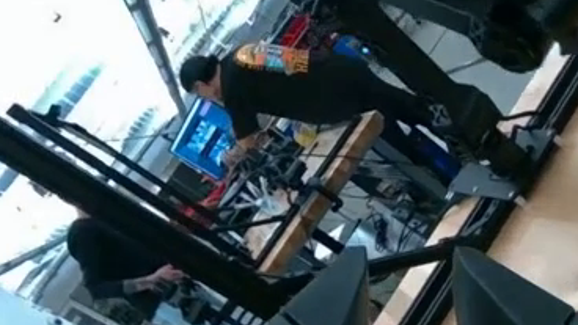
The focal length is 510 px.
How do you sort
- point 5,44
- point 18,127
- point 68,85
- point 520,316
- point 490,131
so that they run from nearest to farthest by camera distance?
point 520,316 < point 18,127 < point 490,131 < point 5,44 < point 68,85

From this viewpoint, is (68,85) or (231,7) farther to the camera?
(231,7)

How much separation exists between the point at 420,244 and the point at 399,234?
0.29 metres

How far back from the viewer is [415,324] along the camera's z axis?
0.71 m

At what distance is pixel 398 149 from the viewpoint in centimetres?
217.0

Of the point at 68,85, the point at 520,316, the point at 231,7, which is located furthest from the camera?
the point at 231,7

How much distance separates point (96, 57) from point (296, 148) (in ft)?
9.51

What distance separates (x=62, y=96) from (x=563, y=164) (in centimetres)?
463.6

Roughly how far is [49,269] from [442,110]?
551.0 cm

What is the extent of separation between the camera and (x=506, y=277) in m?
0.08

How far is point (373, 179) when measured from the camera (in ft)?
9.52

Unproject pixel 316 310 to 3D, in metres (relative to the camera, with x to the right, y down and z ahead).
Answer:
(0.004, 0.021, 0.074)

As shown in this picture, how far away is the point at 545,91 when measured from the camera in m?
0.81

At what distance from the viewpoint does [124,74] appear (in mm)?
4920

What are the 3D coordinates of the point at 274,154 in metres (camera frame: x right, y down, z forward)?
(-0.059, -0.035, 2.424)

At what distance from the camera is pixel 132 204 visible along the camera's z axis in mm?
629

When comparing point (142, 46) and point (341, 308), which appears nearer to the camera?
point (341, 308)

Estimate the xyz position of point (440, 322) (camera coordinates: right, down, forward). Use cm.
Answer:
(21.5, 22.7, 69.0)

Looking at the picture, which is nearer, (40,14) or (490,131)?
(490,131)

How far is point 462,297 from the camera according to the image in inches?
3.64

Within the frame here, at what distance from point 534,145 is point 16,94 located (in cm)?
434.6

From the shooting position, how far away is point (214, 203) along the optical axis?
119.40 inches

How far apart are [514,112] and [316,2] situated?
1.583ft
